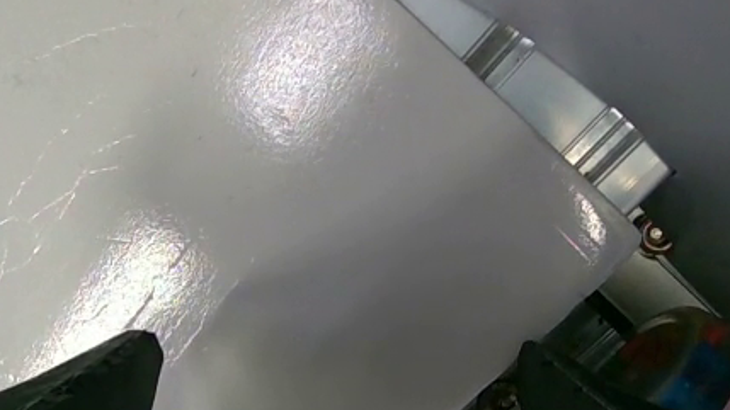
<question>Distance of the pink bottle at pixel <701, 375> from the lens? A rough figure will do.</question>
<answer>13 cm.</answer>
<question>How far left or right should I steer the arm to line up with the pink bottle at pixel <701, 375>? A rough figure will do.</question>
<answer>Right 7 cm.</answer>
